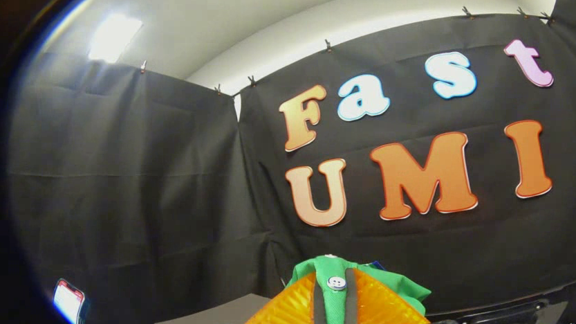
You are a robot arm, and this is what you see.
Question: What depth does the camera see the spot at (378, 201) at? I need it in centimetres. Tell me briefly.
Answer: It's 80.9cm away.

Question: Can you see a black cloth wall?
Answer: yes

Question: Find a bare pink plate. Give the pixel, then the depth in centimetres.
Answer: There isn't a bare pink plate in this view.

